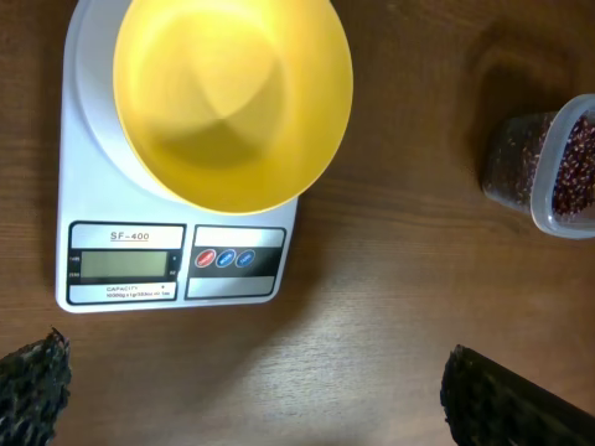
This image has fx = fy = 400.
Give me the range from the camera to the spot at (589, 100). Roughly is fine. 34 cm.
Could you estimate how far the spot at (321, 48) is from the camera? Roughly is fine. Around 21 cm.
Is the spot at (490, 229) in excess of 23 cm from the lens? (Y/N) Y
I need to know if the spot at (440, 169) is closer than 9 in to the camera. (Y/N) N
